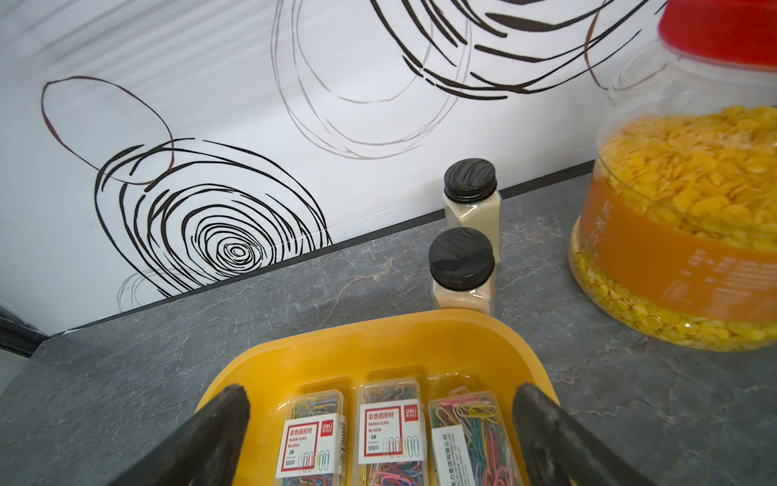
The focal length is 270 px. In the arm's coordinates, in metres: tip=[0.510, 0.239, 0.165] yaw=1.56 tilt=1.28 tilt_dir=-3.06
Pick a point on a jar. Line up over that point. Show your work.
Jar: pixel (459, 250)
Where the gripper would land: (436, 466)
Offset right in the picture ≈ 0.042 m
Offset up in the picture ≈ 0.095 m
Picture right, in the arm's axes = (cos(yaw), sin(yaw)) = (cos(1.56), sin(1.56)) = (0.011, 1.000)
Picture up, in the arm's axes = (-sin(yaw), cos(yaw)) = (-1.000, 0.011)
Move = offset right × picture right + offset up × picture up = 0.042 × (0.011, 1.000) + 0.095 × (-1.000, 0.011) = (-0.095, 0.043) m
Target = tip + move = (0.510, 0.239) + (-0.095, 0.043) = (0.415, 0.282) m
Length of the move = √((-0.095)² + 0.043²) = 0.104 m
Lined up already (within 0.02 m)? 0.104 ≥ 0.02, so no
